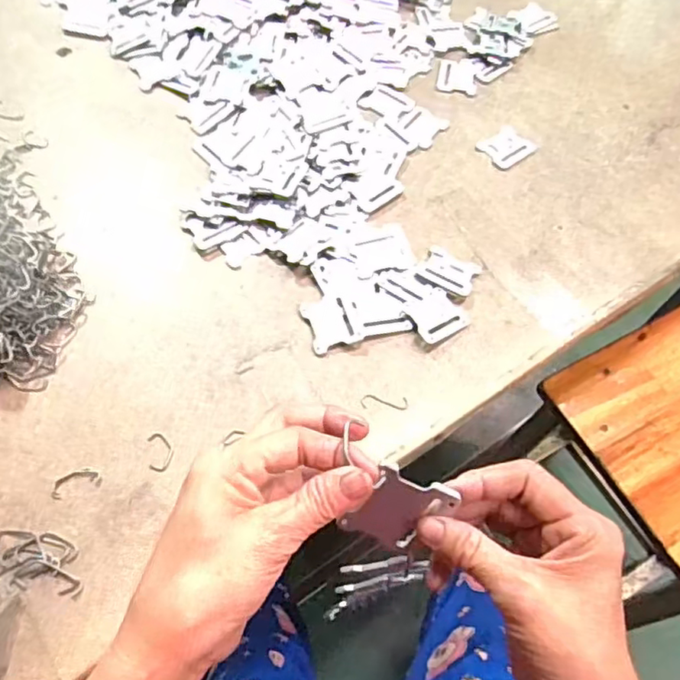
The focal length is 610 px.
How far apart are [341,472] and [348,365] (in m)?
0.245

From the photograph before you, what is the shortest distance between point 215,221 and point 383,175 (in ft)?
0.572

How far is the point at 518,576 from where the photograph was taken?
262mm

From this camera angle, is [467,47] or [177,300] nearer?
[177,300]

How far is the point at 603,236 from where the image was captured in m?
0.592

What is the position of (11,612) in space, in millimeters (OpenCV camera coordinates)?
(-217, 179, 400)

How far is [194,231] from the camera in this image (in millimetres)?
566

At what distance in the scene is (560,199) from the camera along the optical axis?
61.5 centimetres

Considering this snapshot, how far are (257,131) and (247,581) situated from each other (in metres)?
0.493

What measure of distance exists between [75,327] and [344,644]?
0.885 meters

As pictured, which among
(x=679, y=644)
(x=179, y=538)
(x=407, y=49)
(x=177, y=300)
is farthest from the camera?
(x=679, y=644)

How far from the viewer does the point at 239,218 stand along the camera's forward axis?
0.570 m

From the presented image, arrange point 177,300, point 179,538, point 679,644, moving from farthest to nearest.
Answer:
1. point 679,644
2. point 177,300
3. point 179,538

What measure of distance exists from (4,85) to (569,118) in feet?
2.021

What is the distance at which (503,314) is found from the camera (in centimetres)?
54.4

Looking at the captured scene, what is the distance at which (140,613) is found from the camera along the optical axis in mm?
241

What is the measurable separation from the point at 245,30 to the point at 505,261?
0.391 metres

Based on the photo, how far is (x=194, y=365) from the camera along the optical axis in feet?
1.649

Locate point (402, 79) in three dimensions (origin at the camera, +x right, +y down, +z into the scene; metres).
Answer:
(0.071, -0.296, 0.687)

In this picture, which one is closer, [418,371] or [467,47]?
[418,371]

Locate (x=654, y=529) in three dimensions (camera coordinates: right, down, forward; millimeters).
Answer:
(323, 194, 623)

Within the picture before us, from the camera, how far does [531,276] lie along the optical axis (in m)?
0.566

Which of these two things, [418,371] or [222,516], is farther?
[418,371]
